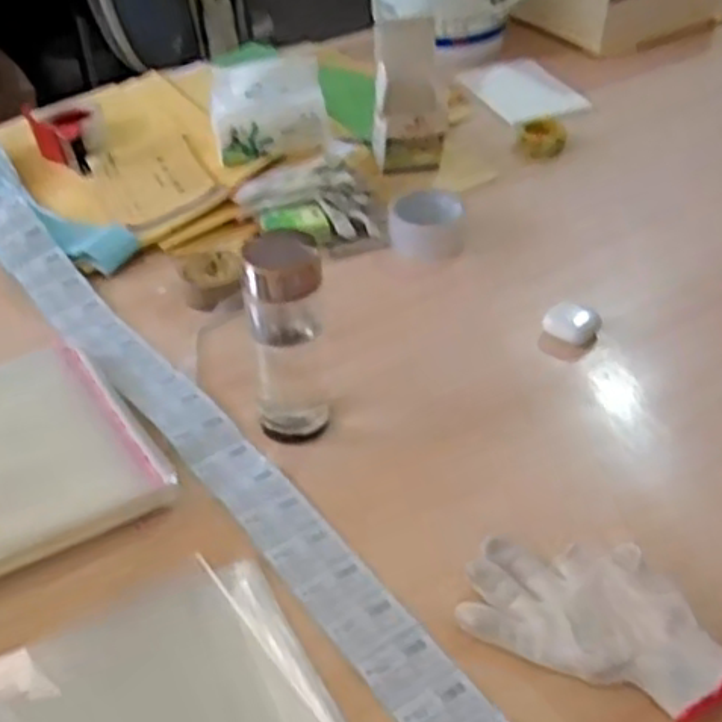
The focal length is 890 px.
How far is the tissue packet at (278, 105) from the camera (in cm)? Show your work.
Edges: (209, 107), (326, 108)
True span ≈ 15.0 cm
Span in pixels = √((326 − 209)² + (108 − 107)²) = 117 px
Depth = focal length × true span / span in pixels = 890 × 15.0 / 117 = 114.1 cm
